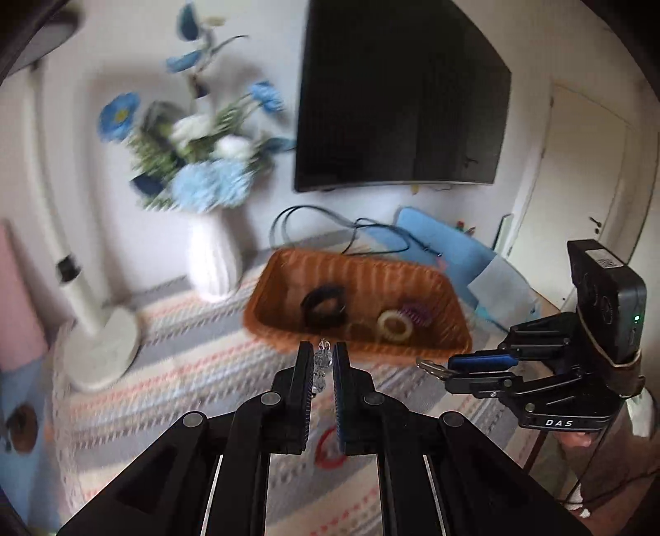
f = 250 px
<question>Pixel 373,268 is further than pixel 173,333 by how much? Use centimetres. Digits only.</question>
<answer>9.0</answer>
<question>Which lies at a shorter distance from the camera: pixel 446,258 or pixel 313,324?</question>
<answer>pixel 313,324</answer>
<question>depth from camera for pixel 215,273
Use centimetres. Digits only.</question>
<answer>35.1</answer>
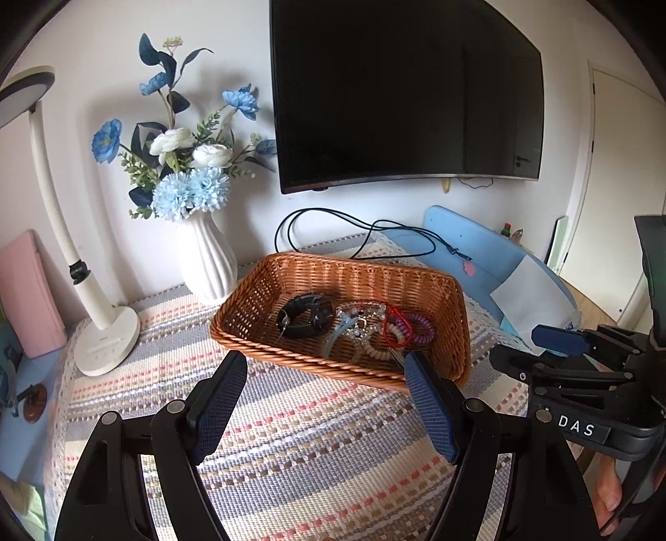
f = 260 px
<question>Pixel 428,209 is further than pixel 442,145 by how much? Use centimetres. Digits only.</question>
<answer>14.1</answer>
<question>Which lies at a shorter distance from the camera: pixel 385,394 or pixel 289,150?</question>
<answer>pixel 385,394</answer>
<question>depth from camera for pixel 371,194
Use centimetres. Digits only.</question>
<answer>54.9</answer>
